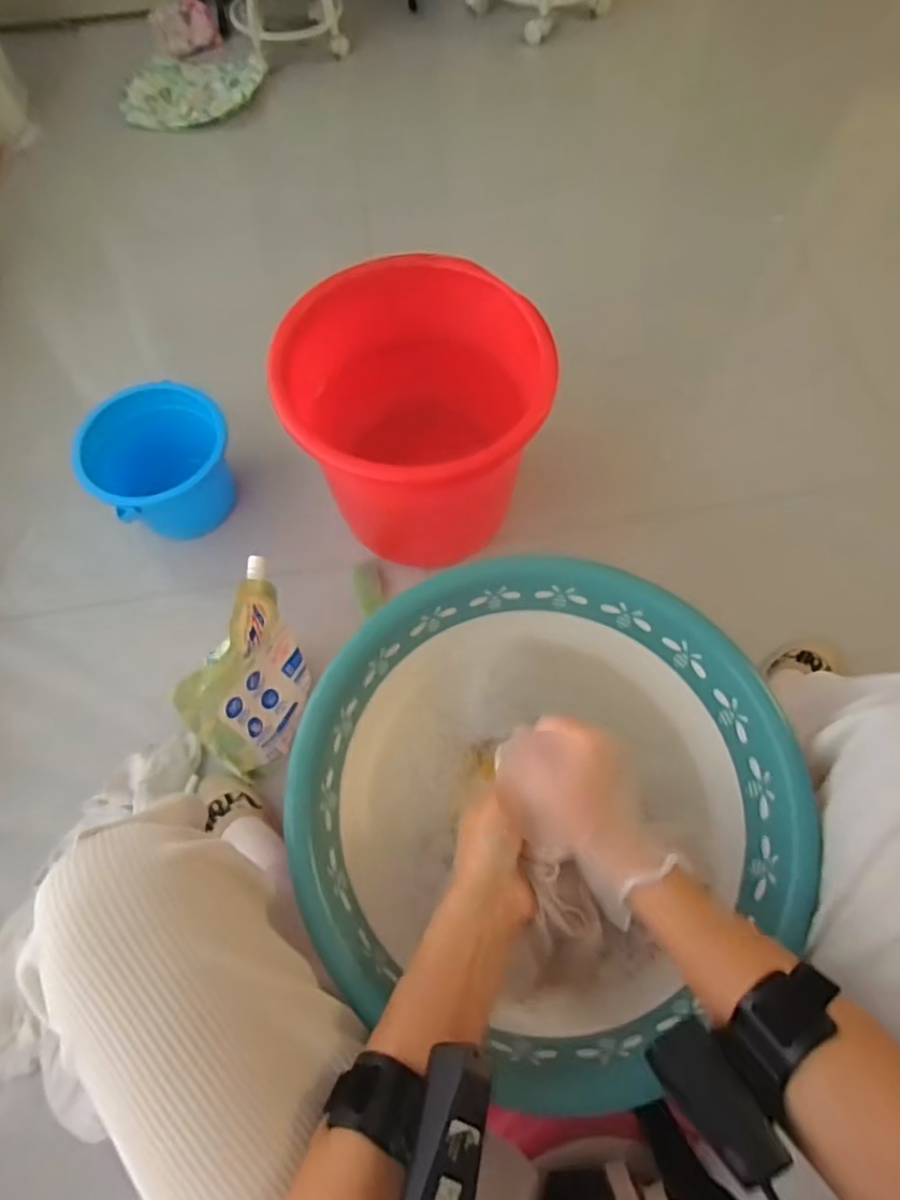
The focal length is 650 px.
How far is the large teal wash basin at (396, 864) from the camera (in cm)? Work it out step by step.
Edge pixels: (549, 555), (549, 1114)
Actual size ≈ 44.1 cm
Apparent size = 1114 − 555 = 559 px
Distance from the camera = focal length × actual size ÷ apparent size = 650 × 44.1 ÷ 559 = 51.3 cm
